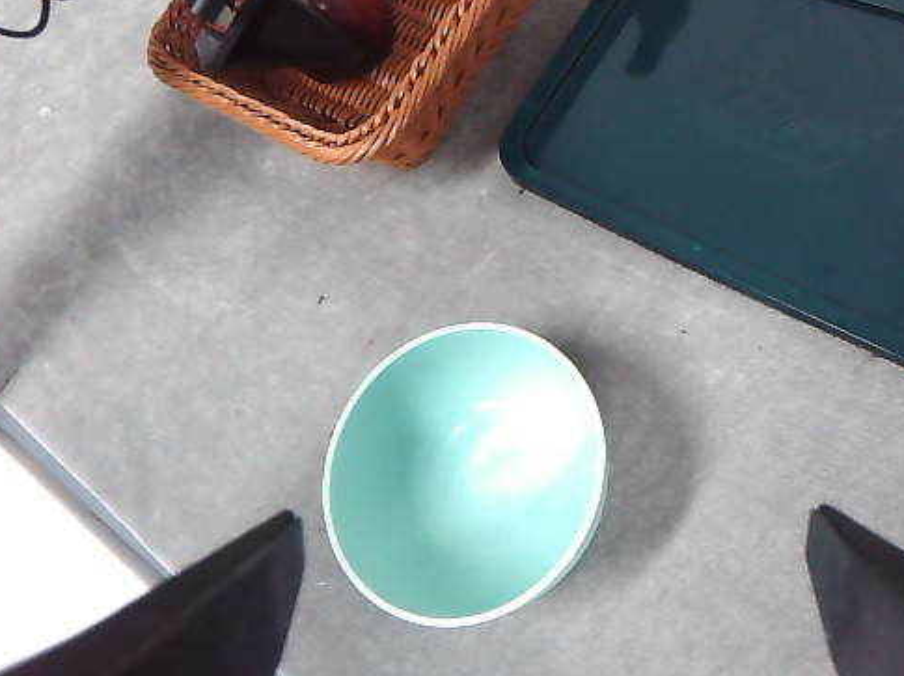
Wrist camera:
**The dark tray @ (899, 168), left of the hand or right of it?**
Right.

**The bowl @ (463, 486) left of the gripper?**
Yes.

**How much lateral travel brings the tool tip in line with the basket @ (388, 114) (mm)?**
Left 79 millimetres.

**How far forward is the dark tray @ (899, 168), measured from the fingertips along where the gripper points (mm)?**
268 millimetres.

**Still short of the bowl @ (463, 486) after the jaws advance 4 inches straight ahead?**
Yes.

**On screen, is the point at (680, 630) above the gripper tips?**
No.

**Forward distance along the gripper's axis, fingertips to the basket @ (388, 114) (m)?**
0.306 metres.

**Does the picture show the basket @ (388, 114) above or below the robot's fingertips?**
Above.

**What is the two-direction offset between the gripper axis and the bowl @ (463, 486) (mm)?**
Left 43 millimetres / down 132 millimetres.

